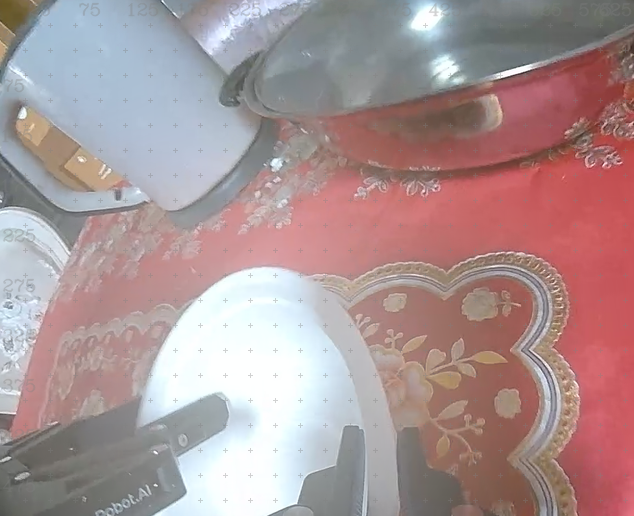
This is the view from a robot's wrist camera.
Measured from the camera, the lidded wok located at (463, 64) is 27 cm away.
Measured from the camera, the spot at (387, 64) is 29 cm away.
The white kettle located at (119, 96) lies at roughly 26 cm from the camera.
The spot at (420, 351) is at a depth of 17 cm.
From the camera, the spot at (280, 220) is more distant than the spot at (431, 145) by 11 cm.
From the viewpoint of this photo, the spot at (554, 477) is 11 cm away.
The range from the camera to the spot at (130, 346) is 33 cm.
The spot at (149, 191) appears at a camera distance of 35 cm.
